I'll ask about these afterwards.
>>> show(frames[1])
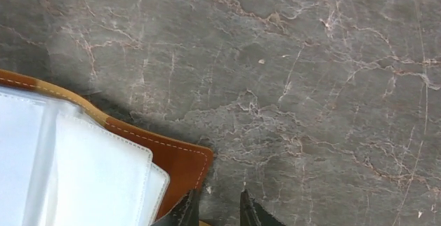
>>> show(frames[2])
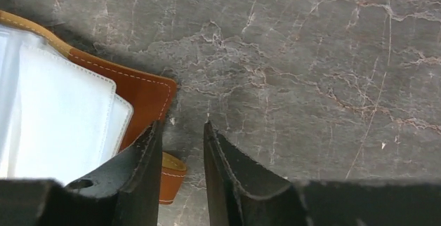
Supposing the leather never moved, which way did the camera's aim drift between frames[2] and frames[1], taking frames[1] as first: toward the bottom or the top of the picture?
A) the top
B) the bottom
B)
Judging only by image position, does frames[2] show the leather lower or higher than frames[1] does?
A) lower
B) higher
B)
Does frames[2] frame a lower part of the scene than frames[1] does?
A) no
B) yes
B)
